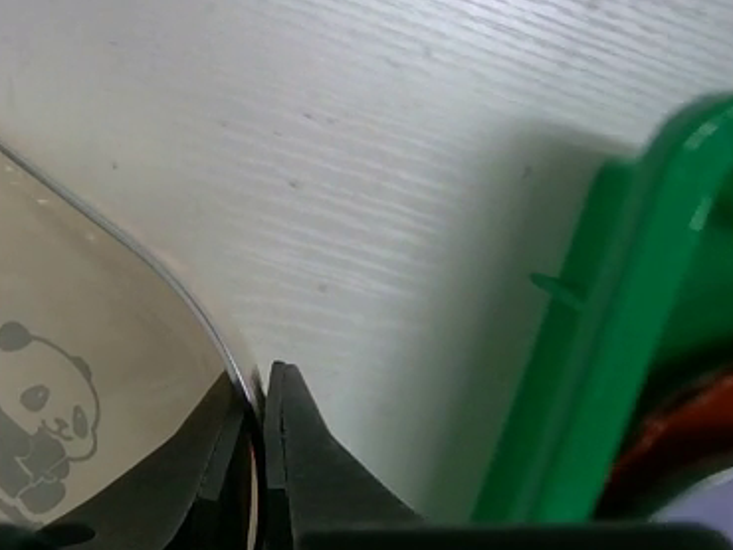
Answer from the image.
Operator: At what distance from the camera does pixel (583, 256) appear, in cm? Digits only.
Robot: 20.4
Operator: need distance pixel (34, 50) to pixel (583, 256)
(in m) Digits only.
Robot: 0.145
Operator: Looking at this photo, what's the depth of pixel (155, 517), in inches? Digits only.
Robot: 3.0
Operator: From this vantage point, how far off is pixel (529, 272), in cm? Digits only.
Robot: 21.4
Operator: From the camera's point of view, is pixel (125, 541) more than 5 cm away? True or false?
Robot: True.
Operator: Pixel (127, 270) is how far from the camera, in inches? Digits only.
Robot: 7.5
